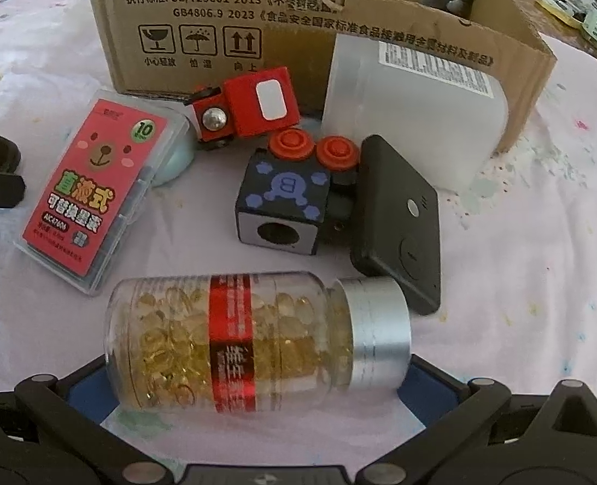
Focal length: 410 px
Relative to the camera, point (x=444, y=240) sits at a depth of 19 cm.
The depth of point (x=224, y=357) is 11 cm.
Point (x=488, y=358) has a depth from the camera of 16 cm.
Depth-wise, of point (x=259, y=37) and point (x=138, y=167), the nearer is point (x=138, y=167).
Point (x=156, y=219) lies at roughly 18 cm from the camera.
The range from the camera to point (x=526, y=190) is 22 cm.
